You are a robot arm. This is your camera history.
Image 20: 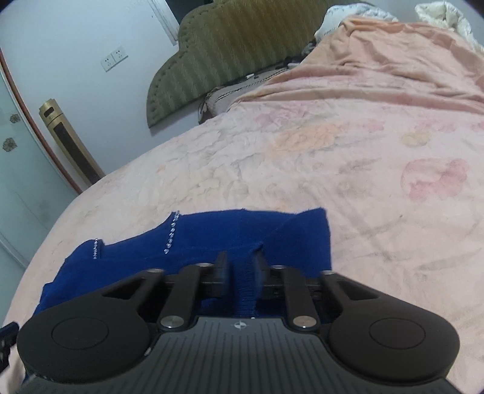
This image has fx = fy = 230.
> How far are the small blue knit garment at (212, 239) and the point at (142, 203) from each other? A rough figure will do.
Close to 8 inches.
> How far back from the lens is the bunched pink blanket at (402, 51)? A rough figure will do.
Maybe 13 inches.
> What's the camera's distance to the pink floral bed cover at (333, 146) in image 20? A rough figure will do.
Approximately 10 inches.
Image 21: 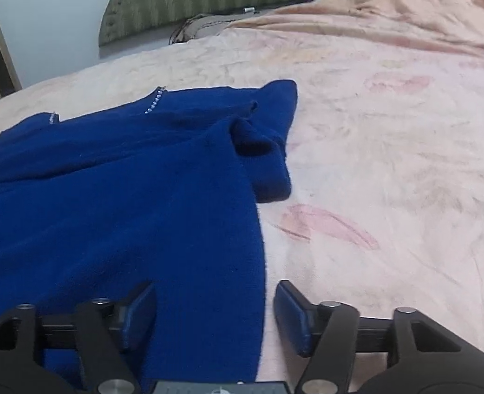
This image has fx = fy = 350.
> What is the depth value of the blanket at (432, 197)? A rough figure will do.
Roughly 7 inches from the viewpoint.
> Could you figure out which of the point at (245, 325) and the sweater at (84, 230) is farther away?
The sweater at (84, 230) is further away.
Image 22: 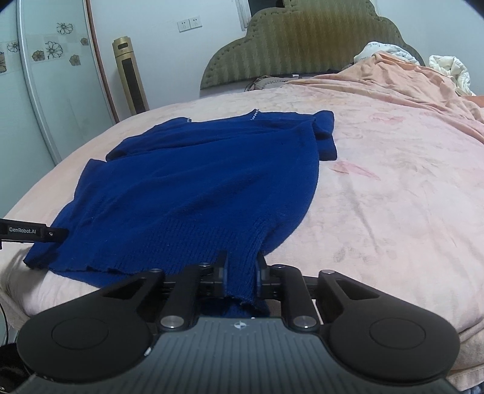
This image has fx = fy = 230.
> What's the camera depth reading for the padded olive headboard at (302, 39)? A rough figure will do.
50 inches from the camera.
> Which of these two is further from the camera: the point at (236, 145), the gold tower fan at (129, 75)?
The gold tower fan at (129, 75), I'd say.
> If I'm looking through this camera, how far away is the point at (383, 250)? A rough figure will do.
6 inches.
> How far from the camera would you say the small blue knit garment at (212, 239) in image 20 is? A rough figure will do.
That's 8 inches.
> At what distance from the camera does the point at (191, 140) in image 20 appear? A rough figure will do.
I'd say 20 inches.
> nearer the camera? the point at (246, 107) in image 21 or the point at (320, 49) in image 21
The point at (246, 107) in image 21 is nearer.
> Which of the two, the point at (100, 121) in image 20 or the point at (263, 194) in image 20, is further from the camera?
Probably the point at (100, 121) in image 20.
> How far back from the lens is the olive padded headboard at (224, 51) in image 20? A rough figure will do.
The olive padded headboard at (224, 51) in image 20 sits about 44 inches away.
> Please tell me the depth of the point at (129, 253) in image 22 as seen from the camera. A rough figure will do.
It's 6 inches away.
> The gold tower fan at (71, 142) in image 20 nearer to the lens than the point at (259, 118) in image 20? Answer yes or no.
no
